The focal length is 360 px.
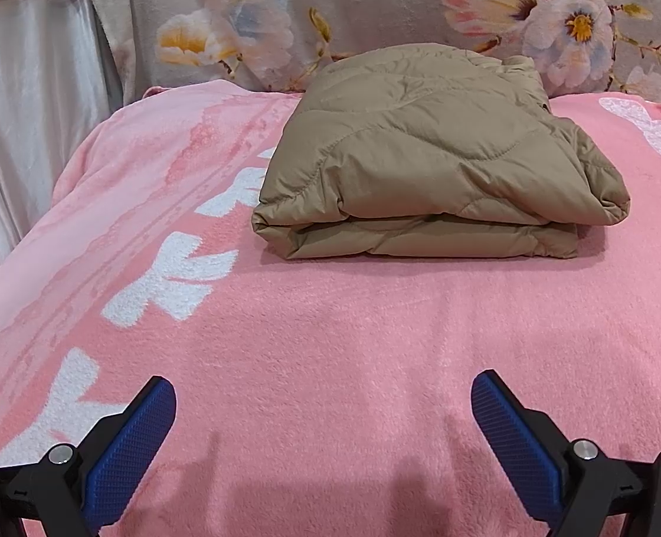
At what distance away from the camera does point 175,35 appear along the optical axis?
56.0cm

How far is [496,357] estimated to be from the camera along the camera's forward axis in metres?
0.165

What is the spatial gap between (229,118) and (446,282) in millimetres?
449

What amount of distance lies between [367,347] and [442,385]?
4.6cm

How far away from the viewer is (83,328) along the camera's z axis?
225mm

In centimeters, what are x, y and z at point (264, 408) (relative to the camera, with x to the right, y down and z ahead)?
(-3.2, 6.8, 16.4)

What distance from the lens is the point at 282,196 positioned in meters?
0.232

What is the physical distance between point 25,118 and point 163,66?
1.033 ft

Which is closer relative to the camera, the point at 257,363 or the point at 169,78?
the point at 257,363

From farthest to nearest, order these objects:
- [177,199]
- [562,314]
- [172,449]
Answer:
[177,199], [562,314], [172,449]

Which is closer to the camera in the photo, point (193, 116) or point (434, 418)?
point (434, 418)

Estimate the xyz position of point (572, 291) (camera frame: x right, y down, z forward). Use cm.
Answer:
(14.9, 1.4, 18.8)

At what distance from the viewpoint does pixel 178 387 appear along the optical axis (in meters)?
0.180

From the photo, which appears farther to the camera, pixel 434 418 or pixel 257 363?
pixel 257 363

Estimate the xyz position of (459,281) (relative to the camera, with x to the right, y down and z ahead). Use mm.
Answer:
(80, 8, 214)

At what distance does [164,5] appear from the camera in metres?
0.511

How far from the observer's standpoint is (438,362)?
0.557ft

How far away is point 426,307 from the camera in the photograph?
201 millimetres

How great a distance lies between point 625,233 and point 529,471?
0.832 ft

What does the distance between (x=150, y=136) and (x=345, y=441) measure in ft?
1.728

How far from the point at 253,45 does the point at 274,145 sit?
274mm

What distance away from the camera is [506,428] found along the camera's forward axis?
85mm

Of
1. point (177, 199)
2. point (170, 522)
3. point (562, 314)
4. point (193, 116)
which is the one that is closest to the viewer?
point (170, 522)
